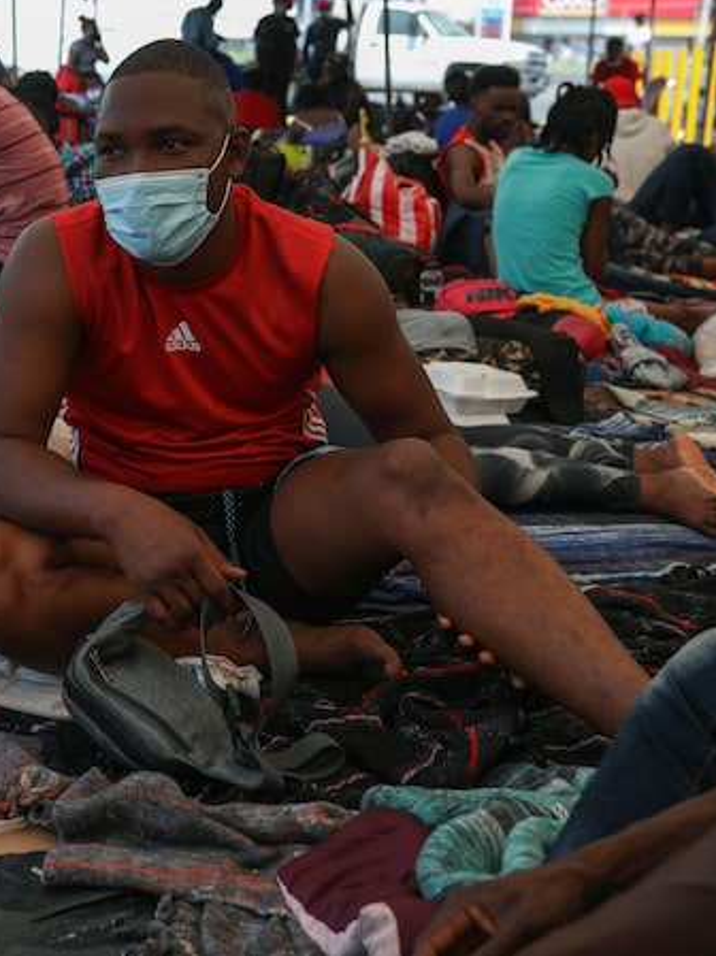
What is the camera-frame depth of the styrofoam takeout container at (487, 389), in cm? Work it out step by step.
Edges: (434, 389), (536, 393)
Physical size across the line of sight ~ 33.7 cm
Size in pixels = sqrt((536 - 434)**2 + (393 - 389)**2) = 102 px
Focal length ~ 1400 px
Distance = focal length * physical size / size in pixels = 1400 * 33.7 / 102 = 462.5 cm
